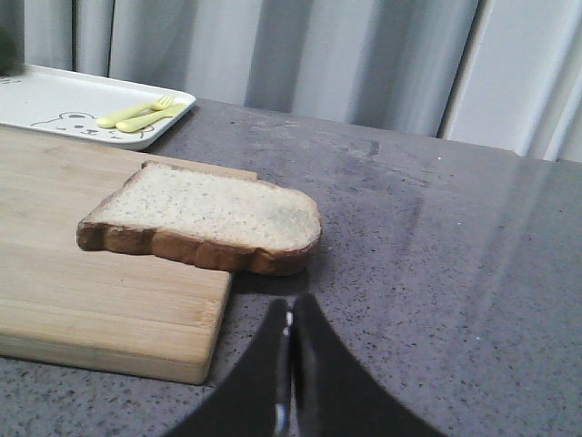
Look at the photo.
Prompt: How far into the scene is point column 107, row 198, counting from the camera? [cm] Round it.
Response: about 28 centimetres

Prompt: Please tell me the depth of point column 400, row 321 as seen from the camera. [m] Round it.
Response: about 0.27 metres

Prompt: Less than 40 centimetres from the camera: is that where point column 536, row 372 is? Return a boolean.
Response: true

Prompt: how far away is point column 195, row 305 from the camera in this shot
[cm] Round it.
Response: about 23 centimetres

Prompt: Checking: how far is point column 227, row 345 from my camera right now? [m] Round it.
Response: about 0.23 metres

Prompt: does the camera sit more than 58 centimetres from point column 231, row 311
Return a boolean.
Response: false

